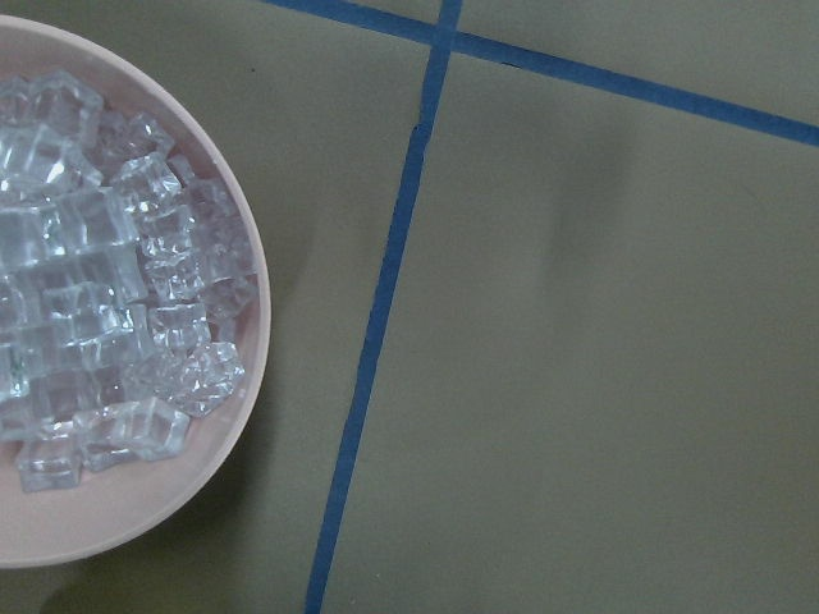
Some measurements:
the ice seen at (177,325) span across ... 2 cm
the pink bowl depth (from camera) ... 24 cm
